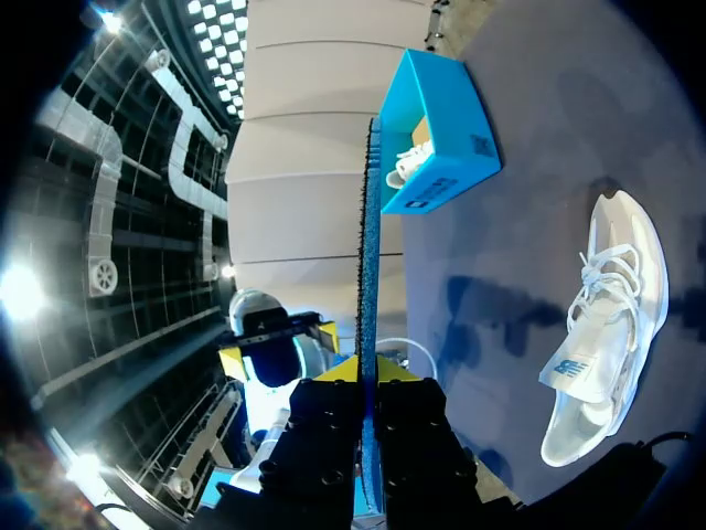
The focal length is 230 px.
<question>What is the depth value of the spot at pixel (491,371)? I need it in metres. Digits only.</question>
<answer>0.399</answer>
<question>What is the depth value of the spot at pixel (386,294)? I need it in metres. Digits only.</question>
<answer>2.051</answer>
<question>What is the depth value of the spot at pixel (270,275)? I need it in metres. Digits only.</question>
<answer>1.806</answer>
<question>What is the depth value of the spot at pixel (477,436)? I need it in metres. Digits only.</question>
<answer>0.411</answer>
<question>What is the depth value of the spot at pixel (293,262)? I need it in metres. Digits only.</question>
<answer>1.811</answer>
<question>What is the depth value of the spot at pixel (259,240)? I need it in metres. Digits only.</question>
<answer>1.710</answer>
